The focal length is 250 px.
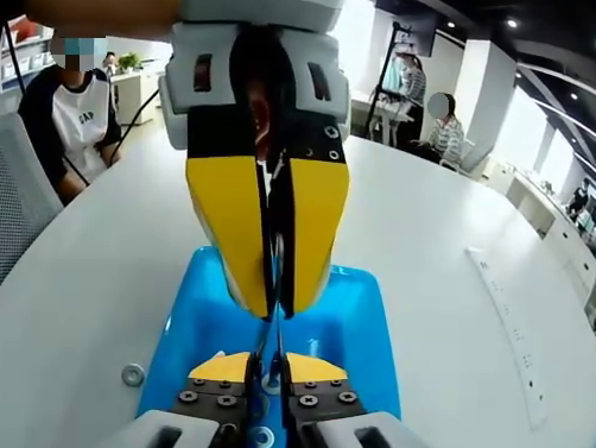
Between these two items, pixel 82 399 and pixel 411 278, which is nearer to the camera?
pixel 82 399

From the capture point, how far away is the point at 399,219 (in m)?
0.349

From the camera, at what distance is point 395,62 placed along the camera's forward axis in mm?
1420

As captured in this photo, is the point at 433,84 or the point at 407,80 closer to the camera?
the point at 407,80

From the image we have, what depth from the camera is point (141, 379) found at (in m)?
0.113

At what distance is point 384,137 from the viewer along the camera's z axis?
2.104 m

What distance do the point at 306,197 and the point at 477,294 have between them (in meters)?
0.310

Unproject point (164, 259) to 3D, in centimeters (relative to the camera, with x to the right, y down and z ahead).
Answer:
(-11.7, 3.0, 19.8)

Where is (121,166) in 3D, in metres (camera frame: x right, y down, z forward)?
(-0.269, -0.095, 0.312)

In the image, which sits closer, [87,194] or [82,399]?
[82,399]

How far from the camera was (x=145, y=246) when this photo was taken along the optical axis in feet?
0.668

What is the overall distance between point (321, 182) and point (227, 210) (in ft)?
0.097

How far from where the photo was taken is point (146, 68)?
269.1 cm

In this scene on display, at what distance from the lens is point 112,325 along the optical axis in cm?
13.5

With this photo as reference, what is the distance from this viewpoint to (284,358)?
101mm

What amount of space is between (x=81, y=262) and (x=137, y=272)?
65 millimetres

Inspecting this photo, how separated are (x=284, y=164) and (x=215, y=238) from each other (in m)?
0.031

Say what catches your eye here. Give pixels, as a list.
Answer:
- tweezers (277,327)
